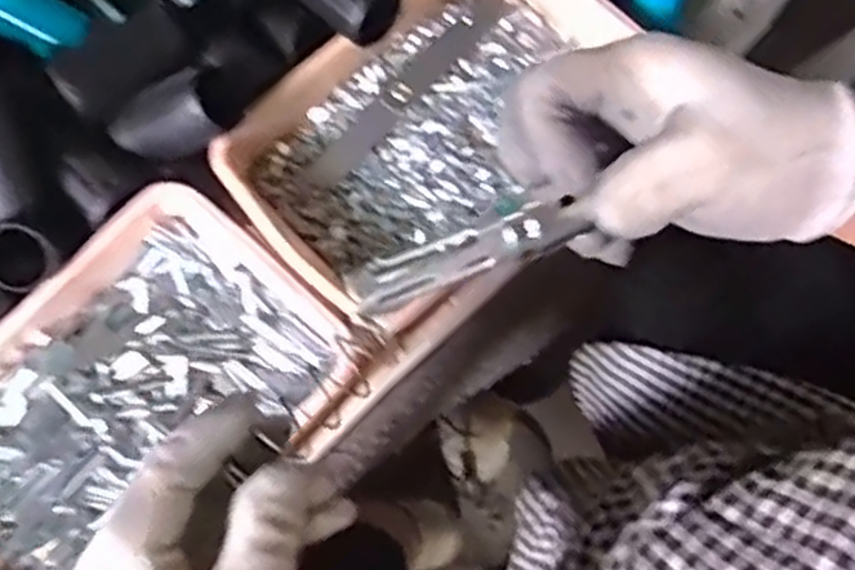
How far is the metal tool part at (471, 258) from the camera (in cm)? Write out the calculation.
Endpoints: (354, 296), (588, 207)
Physical span ~ 8.9 cm
Apparent span = sqrt((588 - 354)**2 + (296 - 207)**2) = 250 px
Focal length ~ 900 px
Depth = focal length * physical span / apparent span = 900 * 8.9 / 250 = 32.0 cm
